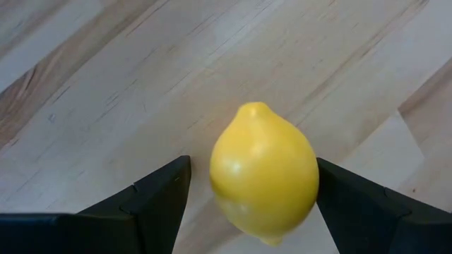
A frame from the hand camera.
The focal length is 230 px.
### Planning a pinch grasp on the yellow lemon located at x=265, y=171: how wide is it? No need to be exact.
approx. 4 centimeters

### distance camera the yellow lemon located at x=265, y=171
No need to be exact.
approx. 8 centimeters

